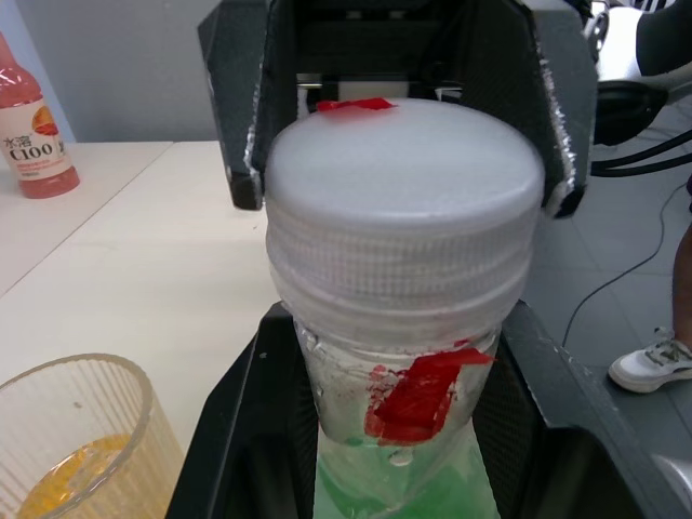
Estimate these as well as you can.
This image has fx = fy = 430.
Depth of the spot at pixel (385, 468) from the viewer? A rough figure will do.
7 centimetres
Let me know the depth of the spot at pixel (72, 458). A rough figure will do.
17 centimetres
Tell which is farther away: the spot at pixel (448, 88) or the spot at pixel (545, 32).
the spot at pixel (448, 88)
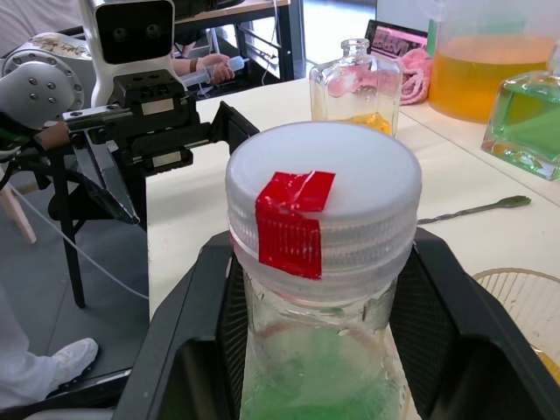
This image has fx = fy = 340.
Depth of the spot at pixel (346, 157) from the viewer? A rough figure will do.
7 centimetres
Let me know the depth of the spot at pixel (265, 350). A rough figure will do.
8 centimetres
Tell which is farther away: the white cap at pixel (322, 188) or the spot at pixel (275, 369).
the spot at pixel (275, 369)
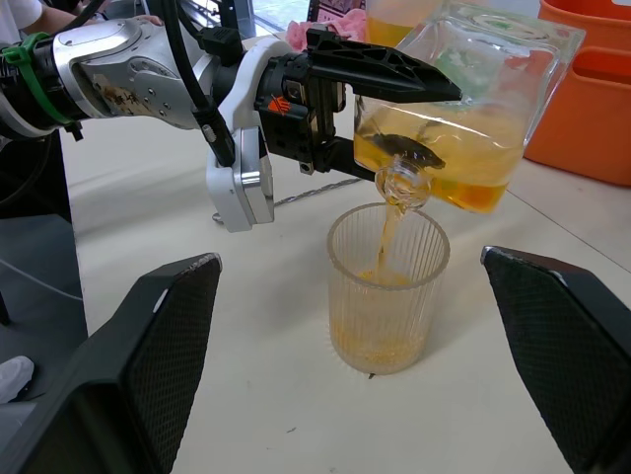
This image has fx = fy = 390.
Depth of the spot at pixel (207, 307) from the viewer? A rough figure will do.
9 centimetres
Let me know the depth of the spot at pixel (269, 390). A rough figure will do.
25 centimetres
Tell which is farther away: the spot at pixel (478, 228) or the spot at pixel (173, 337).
the spot at pixel (478, 228)
